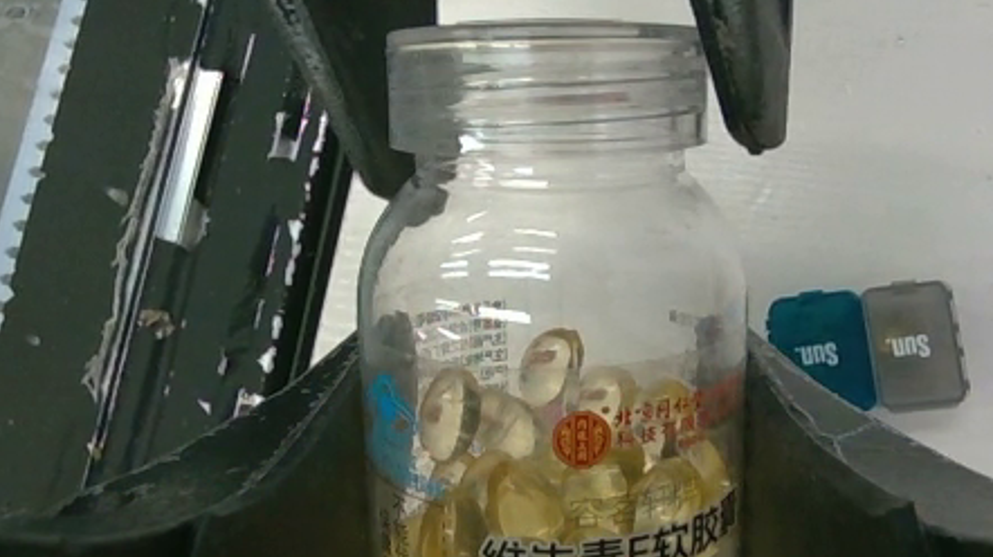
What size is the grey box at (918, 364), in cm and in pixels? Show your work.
Real size ≈ 3.9 cm
Endpoints: (905, 284), (926, 408)
Apparent size = √((926 − 905)² + (408 − 284)²) = 126 px
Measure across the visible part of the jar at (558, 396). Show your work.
Real size ≈ 4.5 cm
Endpoints: (367, 396), (740, 396)
Apparent size = 740 − 367 = 373 px
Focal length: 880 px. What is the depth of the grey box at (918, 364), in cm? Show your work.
Distance from the camera = focal length × real size / apparent size = 880 × 3.9 / 126 = 27.2 cm
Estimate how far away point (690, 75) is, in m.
0.101
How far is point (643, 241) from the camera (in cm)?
9.6
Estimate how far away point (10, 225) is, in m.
0.341
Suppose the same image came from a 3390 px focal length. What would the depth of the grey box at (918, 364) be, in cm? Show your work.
Distance from the camera = focal length × real size / apparent size = 3390 × 3.9 / 126 = 104.9 cm
